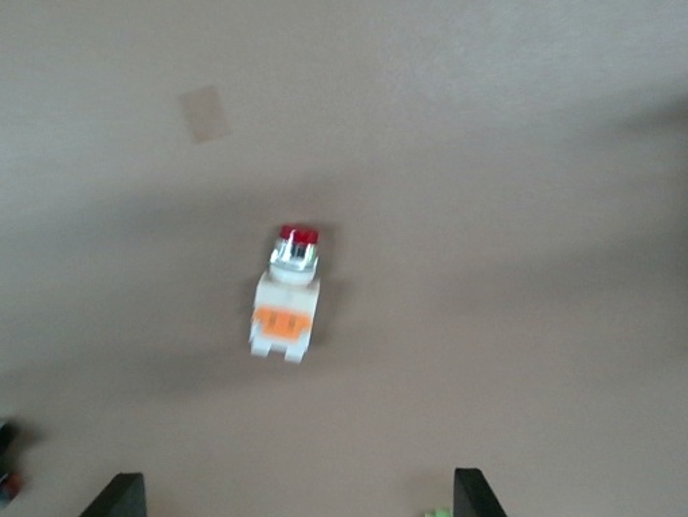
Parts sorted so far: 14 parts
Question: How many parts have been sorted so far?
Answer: 14 parts

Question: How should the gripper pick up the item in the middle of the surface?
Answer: Grip it gently by the sides of its body, keeping pressure off its top end.

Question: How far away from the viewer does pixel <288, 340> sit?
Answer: About 32.1 centimetres

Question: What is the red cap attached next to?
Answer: A shiny silver collar

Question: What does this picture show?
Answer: A small white part with an orange section and a red-capped metal end lies on a plain greyish-beige surface, with dark gripper fingers at the bottom edge.

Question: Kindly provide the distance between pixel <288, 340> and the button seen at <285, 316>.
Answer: About 1.7 centimetres

